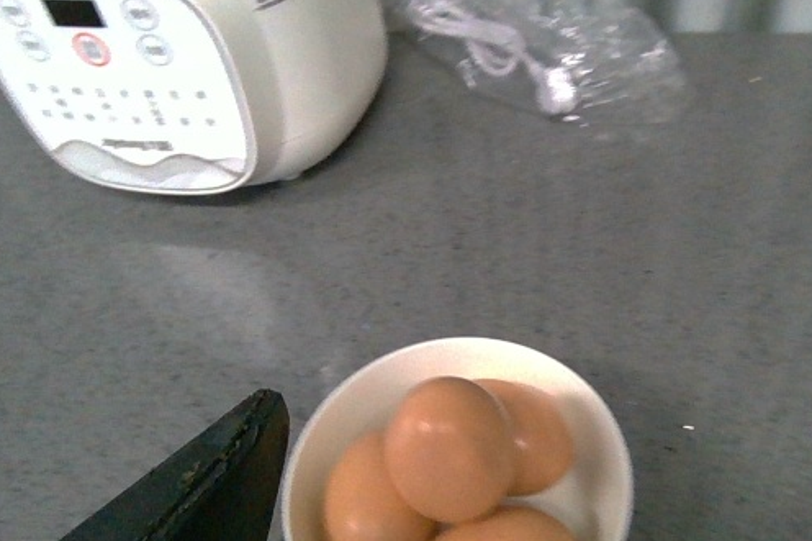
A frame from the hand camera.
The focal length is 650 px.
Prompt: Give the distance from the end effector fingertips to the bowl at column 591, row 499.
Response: about 15.1 centimetres

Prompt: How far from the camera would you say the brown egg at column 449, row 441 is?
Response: about 19.5 centimetres

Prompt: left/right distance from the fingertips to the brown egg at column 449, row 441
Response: left 2.0 centimetres

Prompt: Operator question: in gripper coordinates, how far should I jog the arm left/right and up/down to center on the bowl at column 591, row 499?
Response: right 2.9 centimetres and down 12.2 centimetres

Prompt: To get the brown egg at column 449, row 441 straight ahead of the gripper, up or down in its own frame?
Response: down

